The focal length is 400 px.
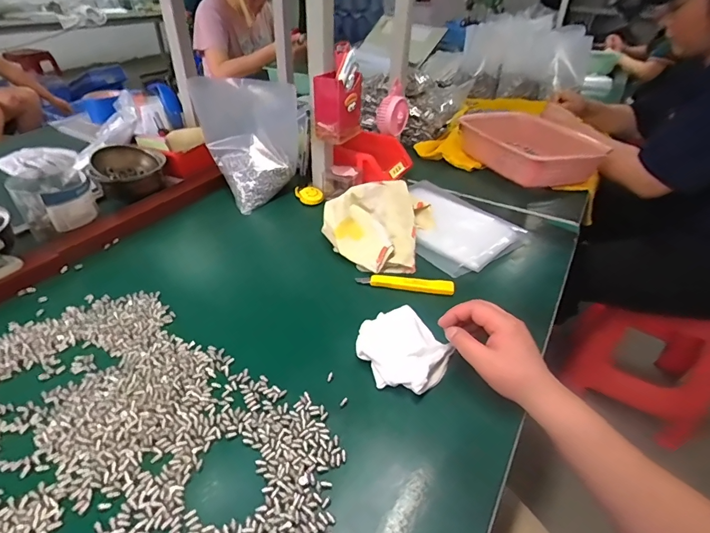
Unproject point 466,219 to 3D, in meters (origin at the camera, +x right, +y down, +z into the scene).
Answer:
(0.189, -0.079, 0.682)

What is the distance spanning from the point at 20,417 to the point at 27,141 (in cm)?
240.4

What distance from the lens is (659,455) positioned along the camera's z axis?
1172mm

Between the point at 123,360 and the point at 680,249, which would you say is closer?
the point at 123,360

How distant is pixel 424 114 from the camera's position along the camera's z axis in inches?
36.92

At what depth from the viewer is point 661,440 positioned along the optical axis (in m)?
1.156

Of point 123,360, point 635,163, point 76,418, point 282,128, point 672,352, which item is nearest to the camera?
point 76,418

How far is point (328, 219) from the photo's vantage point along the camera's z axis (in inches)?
24.74

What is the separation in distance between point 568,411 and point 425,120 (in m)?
0.741

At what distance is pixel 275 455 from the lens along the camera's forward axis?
36.7 cm

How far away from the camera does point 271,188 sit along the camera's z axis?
726 mm

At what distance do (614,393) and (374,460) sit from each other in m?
1.132

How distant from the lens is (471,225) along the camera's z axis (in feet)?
2.183

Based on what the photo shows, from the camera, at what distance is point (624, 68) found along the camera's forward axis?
208.8cm

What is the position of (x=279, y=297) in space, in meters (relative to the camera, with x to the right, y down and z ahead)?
(-0.187, 0.078, 1.000)

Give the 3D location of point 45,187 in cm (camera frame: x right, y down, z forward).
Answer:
(-48.6, -12.4, 63.2)

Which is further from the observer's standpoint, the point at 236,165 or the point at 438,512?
the point at 236,165

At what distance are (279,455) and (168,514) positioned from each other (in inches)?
3.82

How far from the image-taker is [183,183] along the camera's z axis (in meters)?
0.755

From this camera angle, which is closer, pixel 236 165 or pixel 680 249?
pixel 236 165

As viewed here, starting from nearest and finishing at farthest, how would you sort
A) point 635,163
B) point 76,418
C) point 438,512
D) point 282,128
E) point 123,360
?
point 438,512 < point 76,418 < point 123,360 < point 282,128 < point 635,163

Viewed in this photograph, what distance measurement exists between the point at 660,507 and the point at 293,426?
0.334 metres

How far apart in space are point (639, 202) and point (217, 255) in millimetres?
985
